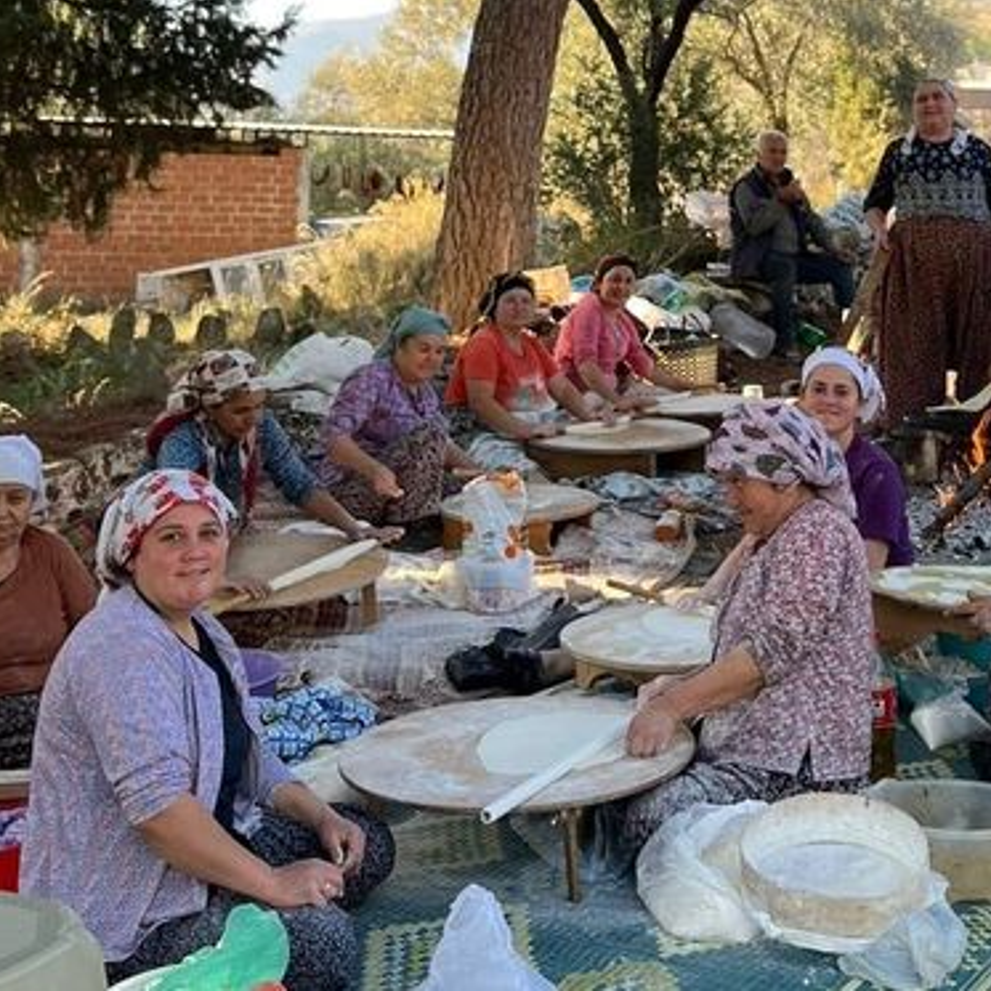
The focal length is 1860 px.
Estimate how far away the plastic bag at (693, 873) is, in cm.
391.0
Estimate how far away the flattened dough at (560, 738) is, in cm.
421.9
